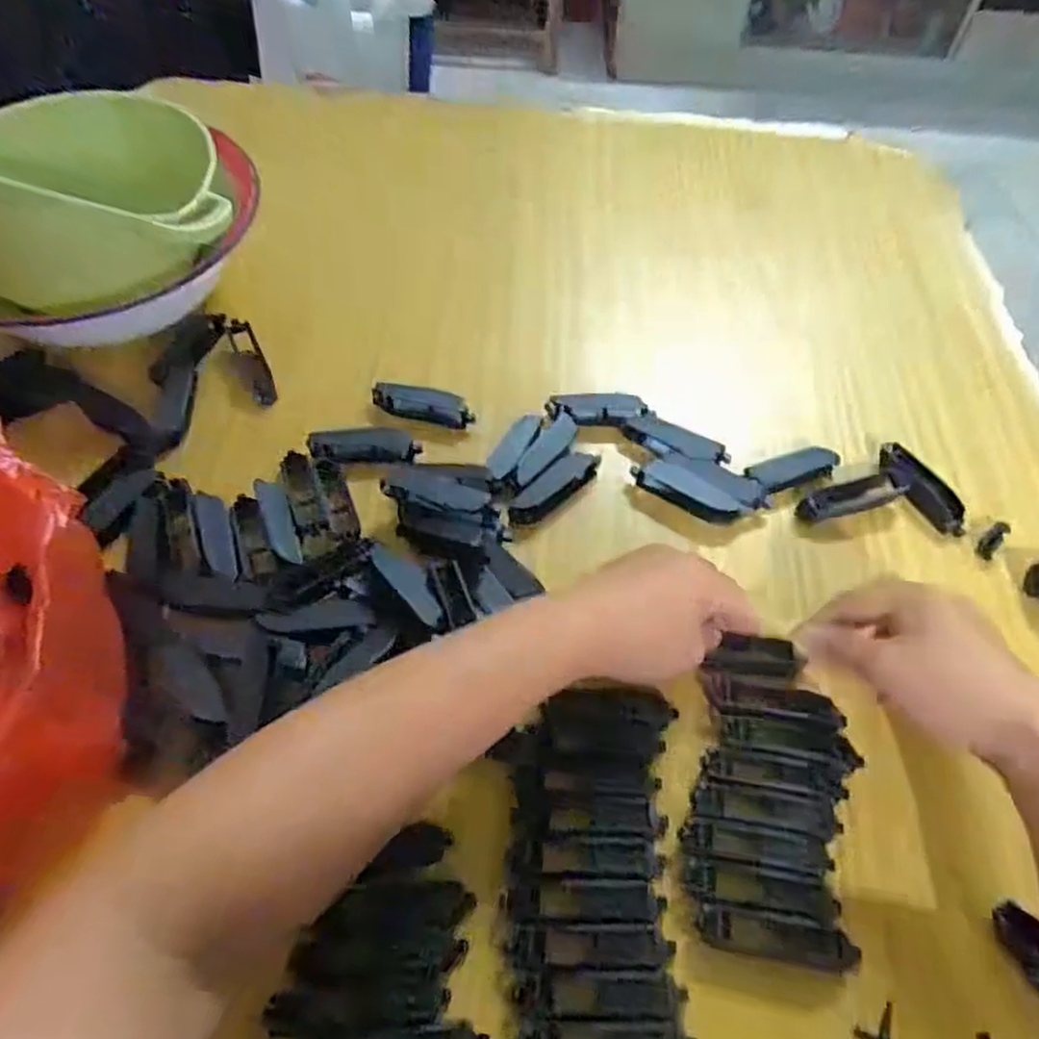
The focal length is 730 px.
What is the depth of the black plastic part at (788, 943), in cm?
33.6
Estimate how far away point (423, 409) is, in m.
0.51
